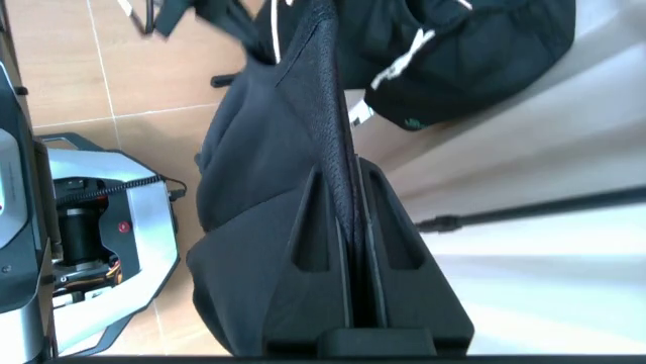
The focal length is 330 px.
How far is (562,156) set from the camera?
1.793ft

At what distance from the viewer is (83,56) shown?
1.131 meters

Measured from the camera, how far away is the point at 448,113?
678 mm

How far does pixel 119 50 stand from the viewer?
1.176 meters

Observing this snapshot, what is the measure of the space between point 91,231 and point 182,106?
54.0cm

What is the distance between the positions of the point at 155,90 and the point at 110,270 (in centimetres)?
65.3

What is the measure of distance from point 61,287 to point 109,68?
75.1 centimetres

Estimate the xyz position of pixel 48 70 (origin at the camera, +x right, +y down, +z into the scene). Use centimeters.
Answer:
(-91.3, -37.7, 108.6)

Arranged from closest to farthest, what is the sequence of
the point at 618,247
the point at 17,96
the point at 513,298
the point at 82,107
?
1. the point at 17,96
2. the point at 618,247
3. the point at 513,298
4. the point at 82,107

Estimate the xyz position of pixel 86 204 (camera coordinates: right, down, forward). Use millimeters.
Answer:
(-650, 64, 899)

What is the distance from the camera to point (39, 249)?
34.5 centimetres

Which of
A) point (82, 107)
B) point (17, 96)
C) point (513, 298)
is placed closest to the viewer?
point (17, 96)

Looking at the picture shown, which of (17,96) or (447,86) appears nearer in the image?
(17,96)

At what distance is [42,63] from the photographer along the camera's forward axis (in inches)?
42.68

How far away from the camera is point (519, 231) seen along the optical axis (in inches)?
28.52

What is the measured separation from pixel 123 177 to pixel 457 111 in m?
0.885

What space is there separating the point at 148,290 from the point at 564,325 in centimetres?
98.7

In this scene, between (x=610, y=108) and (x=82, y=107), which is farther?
(x=82, y=107)

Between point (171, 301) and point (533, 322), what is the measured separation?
1.064 m

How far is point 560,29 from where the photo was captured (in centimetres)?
46.4

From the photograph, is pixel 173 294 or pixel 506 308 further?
pixel 173 294

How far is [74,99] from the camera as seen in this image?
109.8 cm

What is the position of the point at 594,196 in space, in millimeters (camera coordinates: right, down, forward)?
(318, 17, 369)
